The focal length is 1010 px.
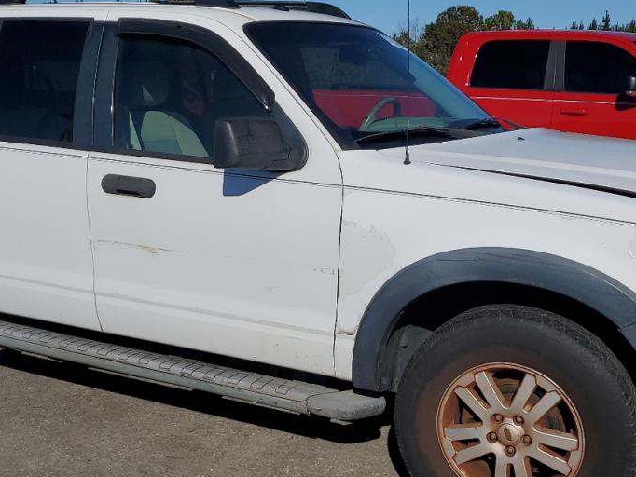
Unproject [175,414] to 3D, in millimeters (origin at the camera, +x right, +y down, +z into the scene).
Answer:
(-707, 873, 4962)

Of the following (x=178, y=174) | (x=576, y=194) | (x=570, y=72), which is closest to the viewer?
(x=576, y=194)

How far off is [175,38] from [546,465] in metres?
2.32

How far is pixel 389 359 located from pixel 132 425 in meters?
1.53

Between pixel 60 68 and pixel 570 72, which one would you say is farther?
pixel 570 72

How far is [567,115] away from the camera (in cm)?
997

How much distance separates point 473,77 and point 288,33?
639 centimetres

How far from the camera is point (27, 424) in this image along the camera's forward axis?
4.80 metres

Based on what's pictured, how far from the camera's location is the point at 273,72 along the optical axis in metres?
4.08

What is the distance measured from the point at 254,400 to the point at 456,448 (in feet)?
2.71

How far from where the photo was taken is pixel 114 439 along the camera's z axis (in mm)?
4616

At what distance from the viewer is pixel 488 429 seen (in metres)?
3.62

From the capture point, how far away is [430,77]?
5.02m

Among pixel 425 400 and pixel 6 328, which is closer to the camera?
pixel 425 400

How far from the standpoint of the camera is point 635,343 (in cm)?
334

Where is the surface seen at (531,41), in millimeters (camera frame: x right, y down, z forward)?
(2113, -1950, 10238)

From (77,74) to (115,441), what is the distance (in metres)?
1.67

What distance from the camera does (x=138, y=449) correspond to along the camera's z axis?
4.50m

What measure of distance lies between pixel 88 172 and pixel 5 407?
1.44 meters

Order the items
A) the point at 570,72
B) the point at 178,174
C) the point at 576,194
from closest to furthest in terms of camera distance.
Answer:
1. the point at 576,194
2. the point at 178,174
3. the point at 570,72

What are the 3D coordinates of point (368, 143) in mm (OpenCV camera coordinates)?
(199, -370, 4006)

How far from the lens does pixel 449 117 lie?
464 centimetres

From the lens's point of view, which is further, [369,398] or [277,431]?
[277,431]
